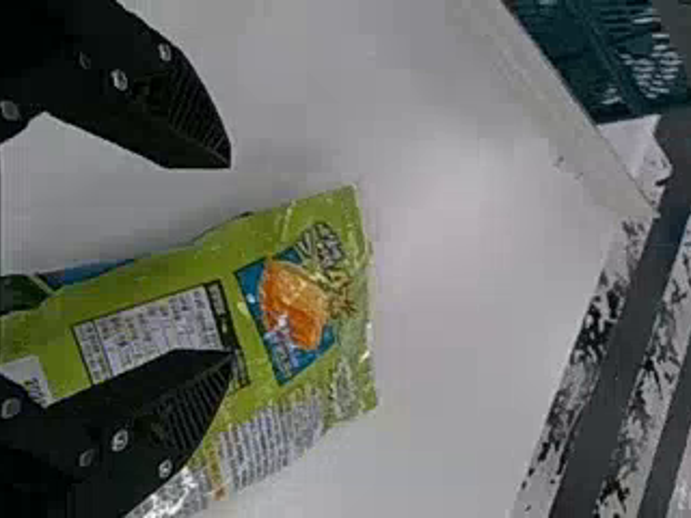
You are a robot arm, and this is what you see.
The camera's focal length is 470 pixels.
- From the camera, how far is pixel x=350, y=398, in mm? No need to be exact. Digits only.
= 325
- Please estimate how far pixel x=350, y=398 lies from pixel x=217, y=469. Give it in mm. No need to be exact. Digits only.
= 101
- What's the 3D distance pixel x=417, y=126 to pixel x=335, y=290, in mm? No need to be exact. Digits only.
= 162
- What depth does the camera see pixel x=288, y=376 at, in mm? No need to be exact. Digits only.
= 274
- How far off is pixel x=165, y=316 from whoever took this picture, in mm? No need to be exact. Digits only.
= 233
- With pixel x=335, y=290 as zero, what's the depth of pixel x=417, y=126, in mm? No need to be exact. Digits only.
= 78
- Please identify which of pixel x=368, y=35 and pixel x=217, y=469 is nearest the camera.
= pixel x=217, y=469
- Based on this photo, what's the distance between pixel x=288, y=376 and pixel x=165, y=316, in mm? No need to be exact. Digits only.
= 79
